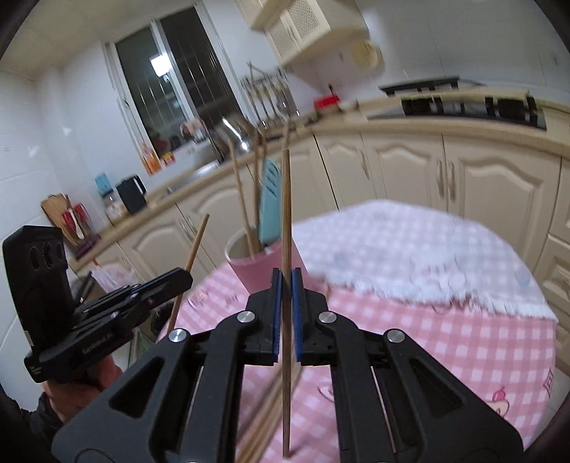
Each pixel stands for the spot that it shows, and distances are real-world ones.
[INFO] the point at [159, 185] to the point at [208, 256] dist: 76 cm
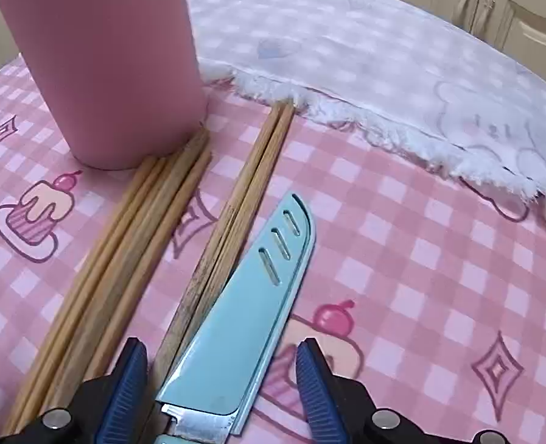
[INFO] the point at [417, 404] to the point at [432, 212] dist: 8 cm
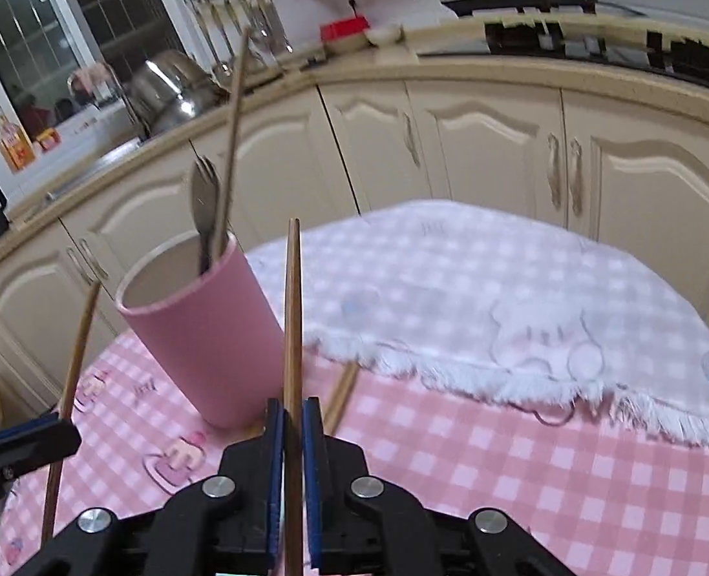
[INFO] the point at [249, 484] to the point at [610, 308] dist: 26 cm
